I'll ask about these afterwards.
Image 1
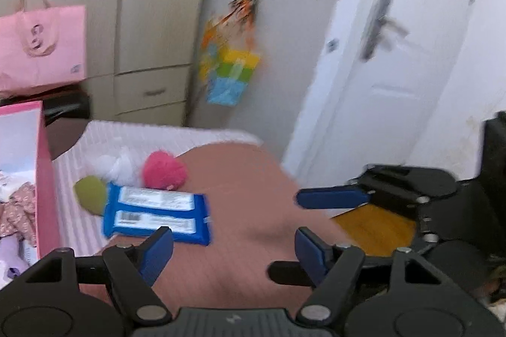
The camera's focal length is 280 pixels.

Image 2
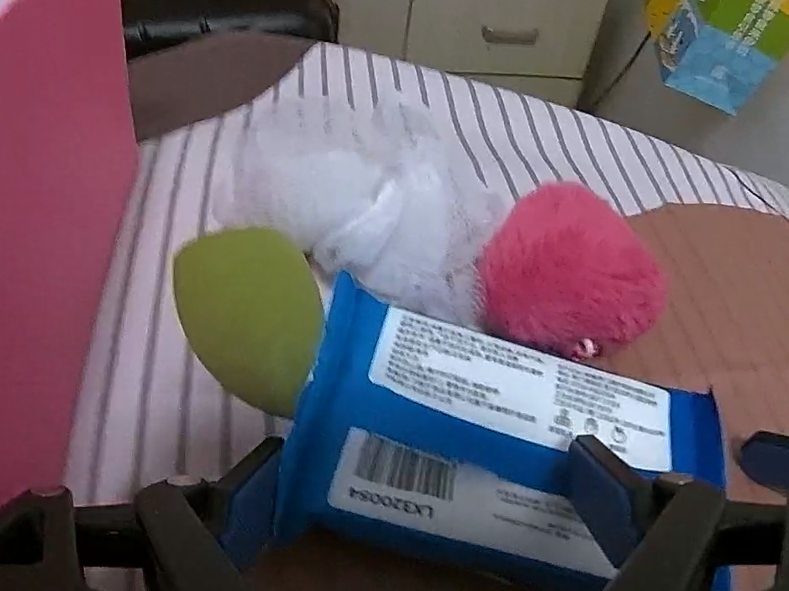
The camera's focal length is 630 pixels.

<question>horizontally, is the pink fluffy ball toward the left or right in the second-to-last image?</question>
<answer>Left</answer>
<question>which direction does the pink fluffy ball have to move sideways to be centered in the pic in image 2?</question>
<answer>Left</answer>
